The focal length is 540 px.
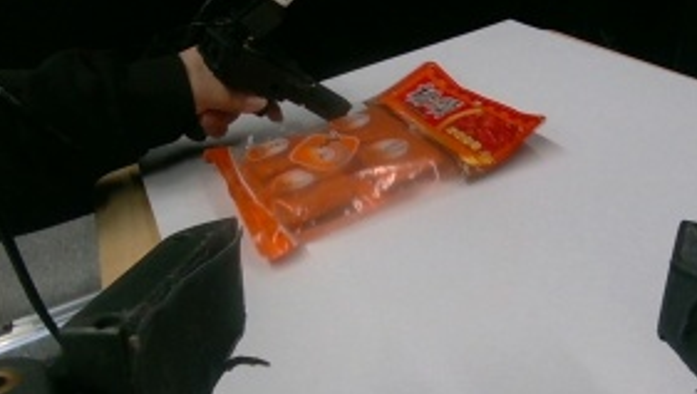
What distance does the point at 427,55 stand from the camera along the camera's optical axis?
66.0 centimetres

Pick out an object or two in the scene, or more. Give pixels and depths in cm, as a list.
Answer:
- packet [370,152]: 46.4 cm

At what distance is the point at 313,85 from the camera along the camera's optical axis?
50.0 cm

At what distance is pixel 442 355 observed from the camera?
0.29 m

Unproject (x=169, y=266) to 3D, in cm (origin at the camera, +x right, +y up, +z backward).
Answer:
(-2.5, -1.0, -7.8)

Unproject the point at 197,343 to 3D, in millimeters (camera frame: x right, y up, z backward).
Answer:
(-21, -21, -78)

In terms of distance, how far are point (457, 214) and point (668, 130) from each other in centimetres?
20.6

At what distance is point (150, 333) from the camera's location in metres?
0.07

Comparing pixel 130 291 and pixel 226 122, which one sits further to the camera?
pixel 226 122

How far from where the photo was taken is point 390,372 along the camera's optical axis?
290 mm

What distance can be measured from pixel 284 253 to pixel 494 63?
0.36 meters

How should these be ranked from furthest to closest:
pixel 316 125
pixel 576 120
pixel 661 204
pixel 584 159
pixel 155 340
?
1. pixel 316 125
2. pixel 576 120
3. pixel 584 159
4. pixel 661 204
5. pixel 155 340

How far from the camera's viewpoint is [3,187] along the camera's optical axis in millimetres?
465

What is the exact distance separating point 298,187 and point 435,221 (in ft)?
0.37

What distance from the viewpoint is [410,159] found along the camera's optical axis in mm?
450

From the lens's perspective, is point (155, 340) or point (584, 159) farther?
point (584, 159)

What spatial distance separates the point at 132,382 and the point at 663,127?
482 mm

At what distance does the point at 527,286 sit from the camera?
1.056ft
